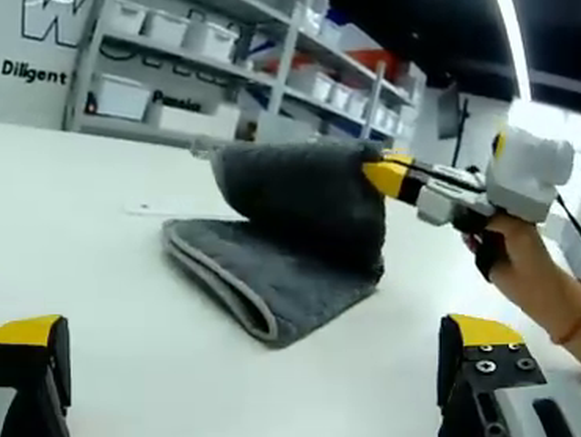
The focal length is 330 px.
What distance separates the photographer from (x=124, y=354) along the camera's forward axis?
15.8cm

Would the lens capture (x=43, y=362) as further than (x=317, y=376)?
No

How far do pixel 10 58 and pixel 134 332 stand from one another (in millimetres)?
2527

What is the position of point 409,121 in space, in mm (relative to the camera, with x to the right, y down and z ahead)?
(1979, -1518, 5074)

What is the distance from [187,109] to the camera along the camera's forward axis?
272.7cm

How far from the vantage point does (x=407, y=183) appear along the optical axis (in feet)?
0.902

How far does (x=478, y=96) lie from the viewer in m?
5.269

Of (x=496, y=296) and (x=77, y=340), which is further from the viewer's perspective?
(x=496, y=296)

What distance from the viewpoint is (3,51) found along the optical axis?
1430 mm

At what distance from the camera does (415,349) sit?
24.6 cm

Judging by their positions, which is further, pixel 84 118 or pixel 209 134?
pixel 209 134

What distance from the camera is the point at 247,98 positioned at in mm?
3114

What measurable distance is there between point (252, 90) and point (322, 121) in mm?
1300

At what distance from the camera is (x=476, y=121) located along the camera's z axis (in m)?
5.311

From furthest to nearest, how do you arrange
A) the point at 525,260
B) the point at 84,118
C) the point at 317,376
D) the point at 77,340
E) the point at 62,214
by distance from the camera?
1. the point at 84,118
2. the point at 62,214
3. the point at 525,260
4. the point at 317,376
5. the point at 77,340

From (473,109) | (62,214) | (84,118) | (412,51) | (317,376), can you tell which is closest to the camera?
(317,376)

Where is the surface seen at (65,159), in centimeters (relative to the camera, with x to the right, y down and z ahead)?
(-40.6, -9.7, 49.8)

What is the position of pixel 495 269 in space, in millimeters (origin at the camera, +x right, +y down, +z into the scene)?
(184, 51, 257)

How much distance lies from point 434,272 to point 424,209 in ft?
0.769

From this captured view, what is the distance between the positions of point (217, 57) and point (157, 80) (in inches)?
25.89

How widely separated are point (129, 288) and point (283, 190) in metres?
0.176

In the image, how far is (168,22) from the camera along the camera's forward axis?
6.085 ft

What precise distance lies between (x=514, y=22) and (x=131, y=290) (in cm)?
366.5
